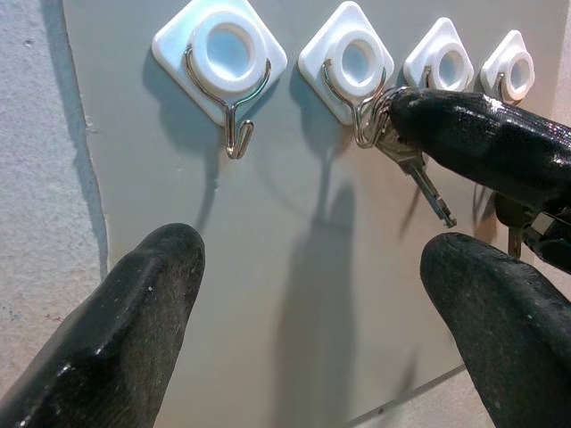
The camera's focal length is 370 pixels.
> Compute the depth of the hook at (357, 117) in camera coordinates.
About 163 millimeters.
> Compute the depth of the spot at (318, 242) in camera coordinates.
About 172 millimeters.
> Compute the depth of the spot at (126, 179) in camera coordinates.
About 129 millimeters.
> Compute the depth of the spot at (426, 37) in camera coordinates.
About 171 millimeters.
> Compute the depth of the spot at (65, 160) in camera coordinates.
About 122 millimeters.
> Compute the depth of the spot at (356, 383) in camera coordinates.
About 205 millimeters.
